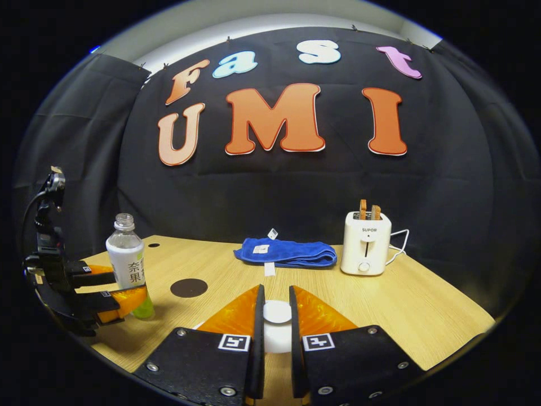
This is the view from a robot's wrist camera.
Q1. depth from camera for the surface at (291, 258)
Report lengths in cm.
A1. 47.3 cm from the camera.

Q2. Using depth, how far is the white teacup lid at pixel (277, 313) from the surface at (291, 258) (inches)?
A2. Straight line: 15.0 in.

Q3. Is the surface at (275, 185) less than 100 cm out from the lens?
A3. Yes.

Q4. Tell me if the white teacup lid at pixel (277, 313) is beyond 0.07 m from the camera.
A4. Yes.

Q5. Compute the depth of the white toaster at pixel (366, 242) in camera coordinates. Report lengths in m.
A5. 0.350 m.

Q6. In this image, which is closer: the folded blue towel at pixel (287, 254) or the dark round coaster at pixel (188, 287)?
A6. The closer one is the dark round coaster.

